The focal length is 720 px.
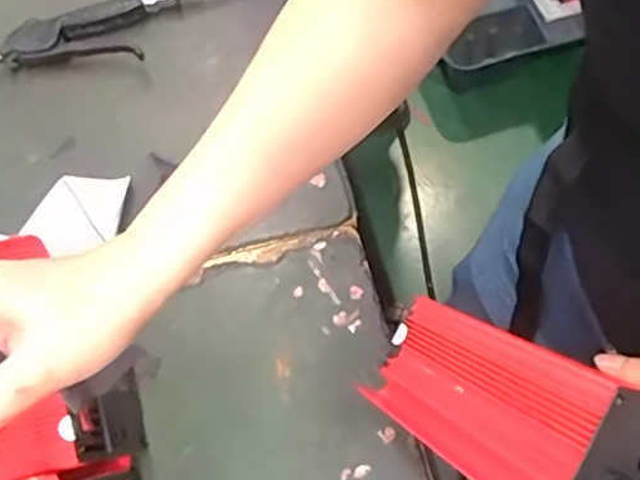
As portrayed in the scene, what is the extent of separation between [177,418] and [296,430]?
0.291 feet

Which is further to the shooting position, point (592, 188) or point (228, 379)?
point (228, 379)

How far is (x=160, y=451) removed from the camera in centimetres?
52.1

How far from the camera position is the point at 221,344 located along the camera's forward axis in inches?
22.04

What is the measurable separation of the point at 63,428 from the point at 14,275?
0.109 m

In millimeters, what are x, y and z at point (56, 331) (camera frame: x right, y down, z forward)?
(-113, 40, 316)

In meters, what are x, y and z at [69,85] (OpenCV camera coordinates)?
(-0.223, -0.138, 0.667)

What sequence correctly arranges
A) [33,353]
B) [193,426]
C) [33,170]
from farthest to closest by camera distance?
[33,170]
[193,426]
[33,353]

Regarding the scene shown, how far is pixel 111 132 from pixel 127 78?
0.055 m

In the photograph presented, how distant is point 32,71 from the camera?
2.201 ft

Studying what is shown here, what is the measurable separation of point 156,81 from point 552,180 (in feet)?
1.305

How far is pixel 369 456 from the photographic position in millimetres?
512

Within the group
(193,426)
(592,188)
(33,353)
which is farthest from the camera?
(193,426)

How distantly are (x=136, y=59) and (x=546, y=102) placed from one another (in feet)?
3.365

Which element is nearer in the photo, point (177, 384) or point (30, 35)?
point (177, 384)

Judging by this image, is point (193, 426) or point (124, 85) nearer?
point (193, 426)

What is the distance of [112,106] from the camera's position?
0.660 m

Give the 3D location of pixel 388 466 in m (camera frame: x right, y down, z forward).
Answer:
(0.049, 0.162, 0.506)

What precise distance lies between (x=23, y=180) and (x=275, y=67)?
0.343 meters

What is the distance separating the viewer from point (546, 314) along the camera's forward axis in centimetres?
51.0

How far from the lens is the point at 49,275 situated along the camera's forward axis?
0.330 meters

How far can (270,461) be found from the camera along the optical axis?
20.47 inches

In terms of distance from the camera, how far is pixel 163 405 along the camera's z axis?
0.536m
